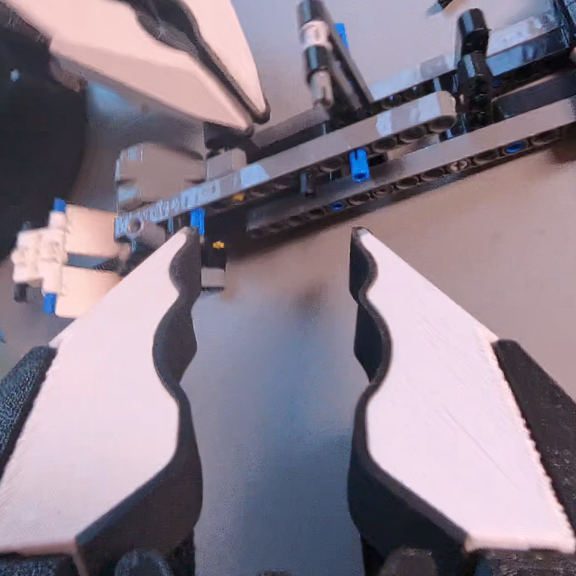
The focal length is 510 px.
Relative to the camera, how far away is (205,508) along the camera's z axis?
0.191m

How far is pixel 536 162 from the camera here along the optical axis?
6.07 inches

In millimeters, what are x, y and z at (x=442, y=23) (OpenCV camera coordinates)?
(55, -96, 186)

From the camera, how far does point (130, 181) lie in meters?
0.179

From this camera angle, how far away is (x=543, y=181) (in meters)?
0.152

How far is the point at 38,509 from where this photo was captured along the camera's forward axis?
65mm

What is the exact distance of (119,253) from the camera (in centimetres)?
21.4

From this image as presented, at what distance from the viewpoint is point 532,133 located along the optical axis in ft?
0.472

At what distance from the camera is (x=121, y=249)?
213mm

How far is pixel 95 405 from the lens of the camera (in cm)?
8.0
